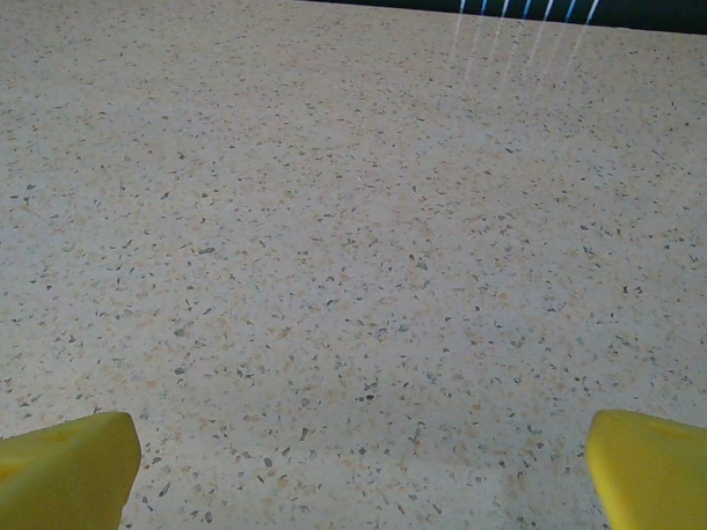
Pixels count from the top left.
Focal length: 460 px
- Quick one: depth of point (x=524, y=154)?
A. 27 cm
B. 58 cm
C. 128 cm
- A.
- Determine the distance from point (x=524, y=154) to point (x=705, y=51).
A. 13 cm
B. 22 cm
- B.
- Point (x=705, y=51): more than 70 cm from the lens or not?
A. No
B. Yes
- A.
